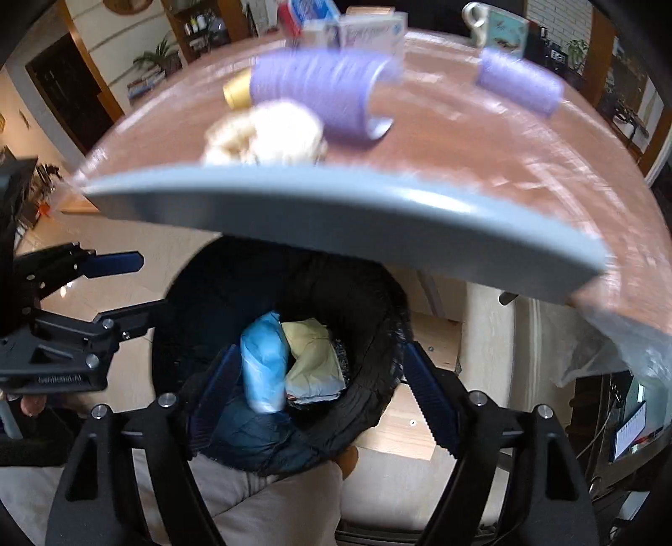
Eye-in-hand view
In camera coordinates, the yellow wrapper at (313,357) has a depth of 316 millimetres.
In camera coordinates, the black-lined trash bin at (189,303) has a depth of 249 millimetres.
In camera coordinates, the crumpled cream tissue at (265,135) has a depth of 92 millimetres.
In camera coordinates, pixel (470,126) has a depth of 111 millimetres.
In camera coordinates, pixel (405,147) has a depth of 106 millimetres.
